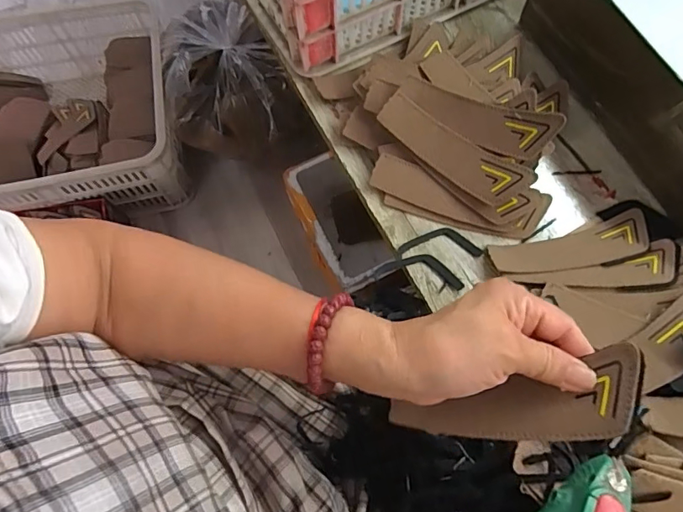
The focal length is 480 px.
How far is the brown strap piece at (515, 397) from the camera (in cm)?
28.6
